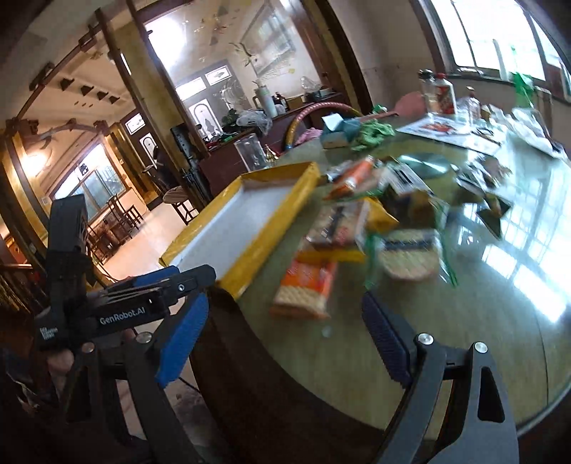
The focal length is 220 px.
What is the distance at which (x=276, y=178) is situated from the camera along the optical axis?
0.51 meters

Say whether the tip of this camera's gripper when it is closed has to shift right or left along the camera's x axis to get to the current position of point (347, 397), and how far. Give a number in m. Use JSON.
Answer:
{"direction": "right", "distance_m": 0.061}

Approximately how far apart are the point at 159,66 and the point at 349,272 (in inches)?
64.04

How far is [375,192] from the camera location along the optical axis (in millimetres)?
282

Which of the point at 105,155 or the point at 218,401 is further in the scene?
the point at 105,155

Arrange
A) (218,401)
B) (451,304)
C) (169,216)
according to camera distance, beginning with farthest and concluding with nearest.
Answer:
(169,216) → (218,401) → (451,304)

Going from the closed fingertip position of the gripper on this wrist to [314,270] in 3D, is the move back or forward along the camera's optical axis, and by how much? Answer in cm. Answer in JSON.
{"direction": "forward", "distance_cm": 11.6}

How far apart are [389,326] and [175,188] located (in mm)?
2499

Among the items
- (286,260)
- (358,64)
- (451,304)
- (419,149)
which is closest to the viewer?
(451,304)

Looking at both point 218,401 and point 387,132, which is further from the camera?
point 387,132

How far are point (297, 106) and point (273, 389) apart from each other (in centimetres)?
168.9

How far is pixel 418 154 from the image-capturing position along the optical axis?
0.40 m

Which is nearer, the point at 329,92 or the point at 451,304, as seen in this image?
the point at 451,304

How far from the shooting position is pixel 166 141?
4.104ft

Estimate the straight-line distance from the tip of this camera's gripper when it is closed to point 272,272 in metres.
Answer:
0.22

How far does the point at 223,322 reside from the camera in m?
0.30

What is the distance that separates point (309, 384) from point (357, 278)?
5.79 inches

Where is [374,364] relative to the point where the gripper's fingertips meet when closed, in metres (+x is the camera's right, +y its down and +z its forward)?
(0.091, 0.094, 0.052)

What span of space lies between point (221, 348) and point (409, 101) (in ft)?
3.13

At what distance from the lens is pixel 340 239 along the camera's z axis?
235mm

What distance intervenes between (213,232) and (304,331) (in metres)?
0.30

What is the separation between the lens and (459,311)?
174 mm

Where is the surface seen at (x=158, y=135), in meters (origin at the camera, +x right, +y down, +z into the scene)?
(-0.829, -0.666, 1.180)

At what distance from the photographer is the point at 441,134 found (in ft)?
1.42

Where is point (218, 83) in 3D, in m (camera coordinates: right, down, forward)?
(-0.466, -1.088, 1.246)

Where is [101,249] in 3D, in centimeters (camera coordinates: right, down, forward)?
(-377.8, 28.2, 339.2)

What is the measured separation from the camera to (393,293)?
0.769ft
